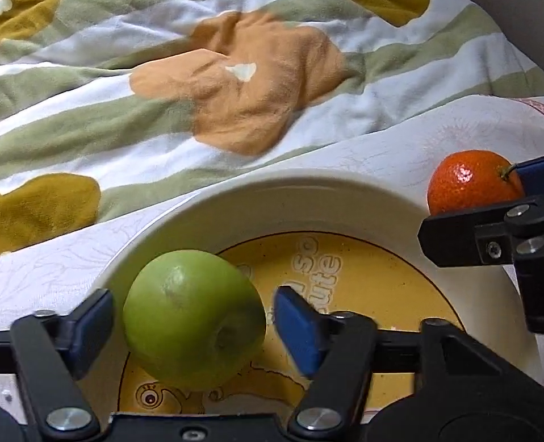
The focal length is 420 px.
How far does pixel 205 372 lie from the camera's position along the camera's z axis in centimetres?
14.1

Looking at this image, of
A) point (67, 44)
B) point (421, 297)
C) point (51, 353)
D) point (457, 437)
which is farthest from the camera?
point (67, 44)

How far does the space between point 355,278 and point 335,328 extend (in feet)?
0.315

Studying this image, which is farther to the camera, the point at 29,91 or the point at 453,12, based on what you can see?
the point at 453,12

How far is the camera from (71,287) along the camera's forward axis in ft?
0.660

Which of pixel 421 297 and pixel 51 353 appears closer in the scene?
pixel 51 353

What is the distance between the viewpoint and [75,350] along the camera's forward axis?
96 millimetres

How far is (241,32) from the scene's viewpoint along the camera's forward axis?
579 mm

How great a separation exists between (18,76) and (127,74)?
0.589ft

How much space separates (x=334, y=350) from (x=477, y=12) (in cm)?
66.5

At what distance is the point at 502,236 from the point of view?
107 millimetres

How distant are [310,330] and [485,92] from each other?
20.49 inches

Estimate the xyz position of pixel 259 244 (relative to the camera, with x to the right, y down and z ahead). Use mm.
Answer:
(-6, 11, 205)

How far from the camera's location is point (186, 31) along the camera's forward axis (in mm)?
570

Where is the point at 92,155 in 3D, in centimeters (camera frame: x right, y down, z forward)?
(-20.9, -7.6, 46.1)

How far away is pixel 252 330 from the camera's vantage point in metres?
0.150

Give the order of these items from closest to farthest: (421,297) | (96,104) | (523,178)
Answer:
(523,178), (421,297), (96,104)

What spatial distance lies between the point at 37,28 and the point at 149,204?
0.398 metres

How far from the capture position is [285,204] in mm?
199

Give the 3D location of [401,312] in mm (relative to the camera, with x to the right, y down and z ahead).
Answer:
(63, 43, 192)

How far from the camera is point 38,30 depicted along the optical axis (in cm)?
54.8

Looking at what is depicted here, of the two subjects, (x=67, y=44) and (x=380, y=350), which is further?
(x=67, y=44)

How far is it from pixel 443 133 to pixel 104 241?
8.89 inches
